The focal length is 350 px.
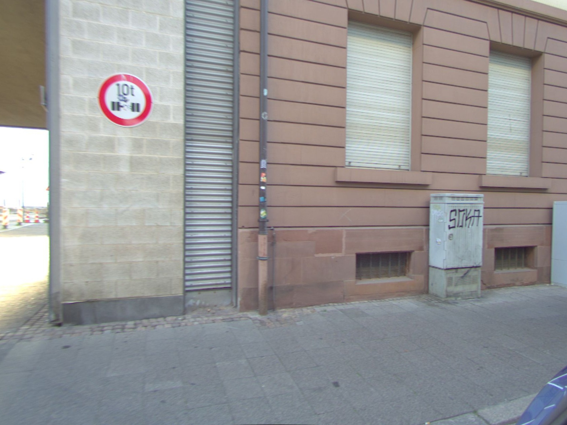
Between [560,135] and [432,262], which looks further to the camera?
[560,135]

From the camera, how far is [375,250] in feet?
17.0

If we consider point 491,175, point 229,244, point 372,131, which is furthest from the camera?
point 491,175

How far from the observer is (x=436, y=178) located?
5568mm

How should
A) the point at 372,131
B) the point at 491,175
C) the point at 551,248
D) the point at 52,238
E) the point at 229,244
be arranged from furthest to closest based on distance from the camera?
the point at 551,248
the point at 491,175
the point at 372,131
the point at 229,244
the point at 52,238

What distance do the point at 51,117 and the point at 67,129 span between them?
0.65 ft

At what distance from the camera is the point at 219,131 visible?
457 centimetres

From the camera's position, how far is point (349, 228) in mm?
4986

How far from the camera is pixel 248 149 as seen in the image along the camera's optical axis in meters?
4.49

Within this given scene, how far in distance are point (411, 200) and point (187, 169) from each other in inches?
131

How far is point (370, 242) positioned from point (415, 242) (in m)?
0.79

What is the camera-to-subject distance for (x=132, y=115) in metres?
3.96

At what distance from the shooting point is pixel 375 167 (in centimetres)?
510

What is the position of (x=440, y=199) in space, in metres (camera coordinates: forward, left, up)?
(5.29, -2.34, 0.19)

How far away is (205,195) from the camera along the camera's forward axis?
456 cm

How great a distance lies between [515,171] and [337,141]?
3.80 m

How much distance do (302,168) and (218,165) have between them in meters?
1.11

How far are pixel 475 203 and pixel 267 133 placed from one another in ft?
10.9

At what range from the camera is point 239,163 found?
4.52 meters

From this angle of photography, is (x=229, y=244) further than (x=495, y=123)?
No

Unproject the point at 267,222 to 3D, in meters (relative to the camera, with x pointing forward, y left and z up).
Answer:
(4.44, 0.20, -0.13)

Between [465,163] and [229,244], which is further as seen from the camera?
[465,163]

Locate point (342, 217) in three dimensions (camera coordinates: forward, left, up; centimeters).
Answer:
(498, -83, -7)
